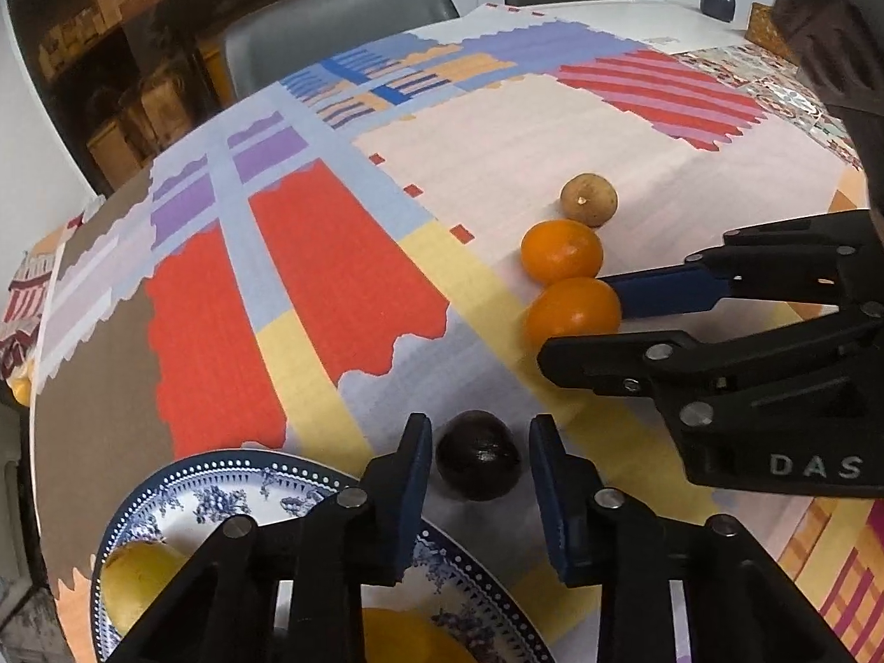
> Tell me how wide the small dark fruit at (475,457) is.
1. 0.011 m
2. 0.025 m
2
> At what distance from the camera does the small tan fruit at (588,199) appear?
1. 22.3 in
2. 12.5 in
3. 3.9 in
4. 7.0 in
4
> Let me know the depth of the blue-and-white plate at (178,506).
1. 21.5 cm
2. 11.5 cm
2
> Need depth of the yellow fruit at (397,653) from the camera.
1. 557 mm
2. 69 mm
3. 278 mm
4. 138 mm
2
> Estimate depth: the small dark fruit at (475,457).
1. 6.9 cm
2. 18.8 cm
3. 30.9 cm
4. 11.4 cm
4
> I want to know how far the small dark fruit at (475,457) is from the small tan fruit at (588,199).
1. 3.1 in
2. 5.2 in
2
